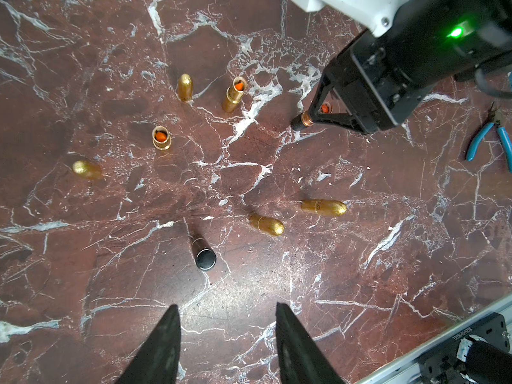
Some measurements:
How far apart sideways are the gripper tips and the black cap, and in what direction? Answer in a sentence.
The lateral move that lines the hand up with the black cap is 2.0 cm left.
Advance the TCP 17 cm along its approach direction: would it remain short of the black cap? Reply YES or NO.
NO
